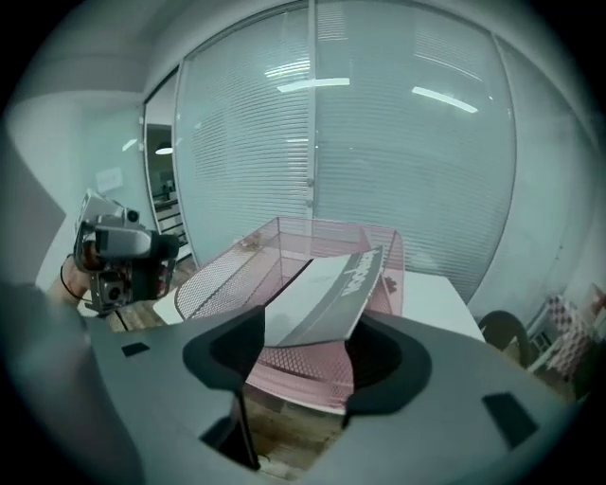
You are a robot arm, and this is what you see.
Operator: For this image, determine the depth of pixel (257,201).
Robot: approximately 76.1 cm
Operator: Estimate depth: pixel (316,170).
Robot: approximately 59.9 cm
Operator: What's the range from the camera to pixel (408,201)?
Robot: approximately 52.3 cm
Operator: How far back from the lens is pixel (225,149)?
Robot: approximately 70.1 cm
